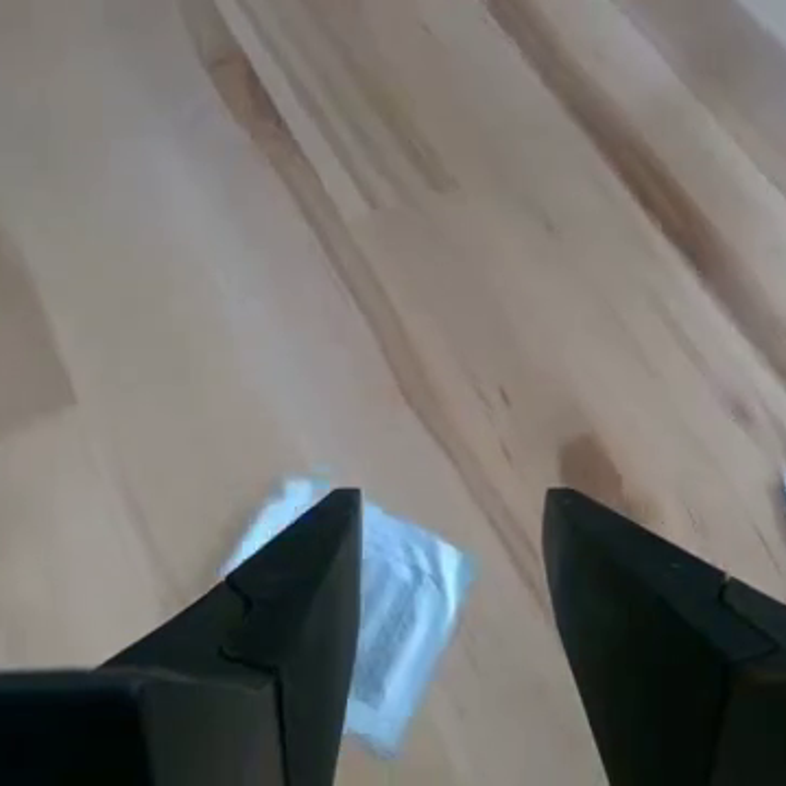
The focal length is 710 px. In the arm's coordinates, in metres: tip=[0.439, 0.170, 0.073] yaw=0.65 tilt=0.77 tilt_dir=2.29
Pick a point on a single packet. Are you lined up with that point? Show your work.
Single packet: pixel (385, 594)
Spot straight below the gripper: (458, 585)
Error right in the picture ≈ -0.018 m
Error up in the picture ≈ -0.002 m
Picture right, in the arm's axes = (cos(yaw), sin(yaw)) = (cos(0.65), sin(0.65)) = (0.796, 0.605)
Picture up, in the arm's axes = (-sin(yaw), cos(yaw)) = (-0.605, 0.796)
Move = error right × picture right + error up × picture up = -0.018 × (0.796, 0.605) + (-0.002) × (-0.605, 0.796) = (-0.013, -0.012) m
Target = tip + move = (0.439, 0.170) + (-0.013, -0.012) = (0.426, 0.158) m
Length of the move = √((-0.013)² + (-0.012)²) = 0.018 m
Lined up (within 0.02 m)? 0.018 < 0.02, so yes
